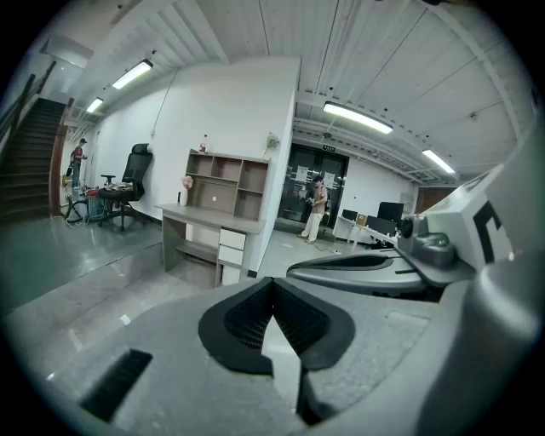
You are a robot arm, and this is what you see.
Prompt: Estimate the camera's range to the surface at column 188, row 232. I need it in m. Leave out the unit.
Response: 1.40

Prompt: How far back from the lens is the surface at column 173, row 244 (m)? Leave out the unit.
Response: 1.15

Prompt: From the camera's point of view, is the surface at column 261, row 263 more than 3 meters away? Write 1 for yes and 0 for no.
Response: 0

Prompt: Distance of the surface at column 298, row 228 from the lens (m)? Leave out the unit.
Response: 3.67

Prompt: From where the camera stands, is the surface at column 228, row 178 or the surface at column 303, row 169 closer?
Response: surface at column 228, row 178

